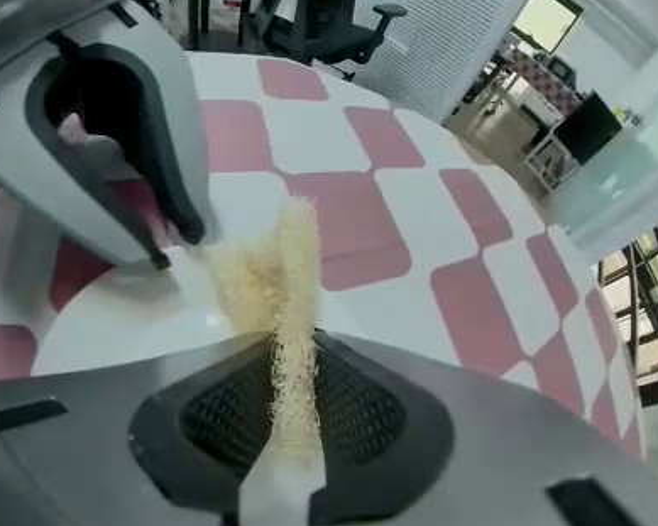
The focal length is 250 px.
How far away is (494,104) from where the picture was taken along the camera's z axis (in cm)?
223.5

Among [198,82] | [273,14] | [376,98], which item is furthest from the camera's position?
[273,14]

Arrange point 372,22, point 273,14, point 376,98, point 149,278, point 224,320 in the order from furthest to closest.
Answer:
point 372,22
point 273,14
point 376,98
point 224,320
point 149,278

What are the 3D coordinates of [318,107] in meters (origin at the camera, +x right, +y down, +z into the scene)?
(-0.007, -0.144, 0.208)

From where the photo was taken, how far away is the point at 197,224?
0.098 m

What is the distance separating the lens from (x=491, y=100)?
224.1 centimetres

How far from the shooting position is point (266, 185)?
0.156 meters

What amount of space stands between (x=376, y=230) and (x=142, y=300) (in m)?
0.141

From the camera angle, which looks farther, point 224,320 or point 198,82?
point 198,82

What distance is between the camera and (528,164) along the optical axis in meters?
1.868

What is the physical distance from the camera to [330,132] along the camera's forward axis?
0.645ft

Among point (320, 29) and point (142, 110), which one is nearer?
point (142, 110)

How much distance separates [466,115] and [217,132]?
2.631 meters

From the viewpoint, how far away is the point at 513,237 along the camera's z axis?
0.716ft

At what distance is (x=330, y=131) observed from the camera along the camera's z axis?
0.198m

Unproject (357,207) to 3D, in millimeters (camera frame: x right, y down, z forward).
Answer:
(20, -38, 173)

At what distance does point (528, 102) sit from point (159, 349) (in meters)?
3.890

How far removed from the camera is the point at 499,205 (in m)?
0.232

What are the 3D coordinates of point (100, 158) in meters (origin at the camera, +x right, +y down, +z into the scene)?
(-0.151, -0.061, 0.119)

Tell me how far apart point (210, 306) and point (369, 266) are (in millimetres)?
93

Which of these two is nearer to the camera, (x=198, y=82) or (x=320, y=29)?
(x=198, y=82)

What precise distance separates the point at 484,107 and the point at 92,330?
3.187 meters

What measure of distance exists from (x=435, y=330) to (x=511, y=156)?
260.7 cm
